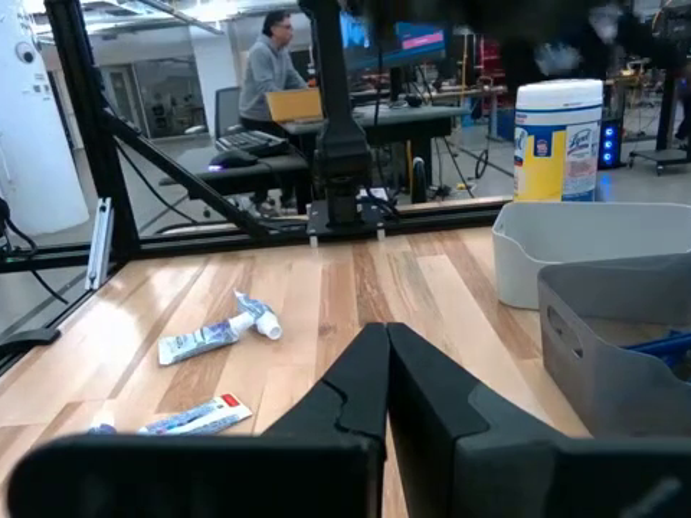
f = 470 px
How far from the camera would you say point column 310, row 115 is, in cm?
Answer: 131.8
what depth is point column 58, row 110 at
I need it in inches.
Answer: 140.6
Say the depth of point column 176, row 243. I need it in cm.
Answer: 78.0
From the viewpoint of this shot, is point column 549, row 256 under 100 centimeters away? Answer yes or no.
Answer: Yes.
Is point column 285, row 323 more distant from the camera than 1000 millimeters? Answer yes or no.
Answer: No.
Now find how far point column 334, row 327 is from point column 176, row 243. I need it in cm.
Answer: 40.2
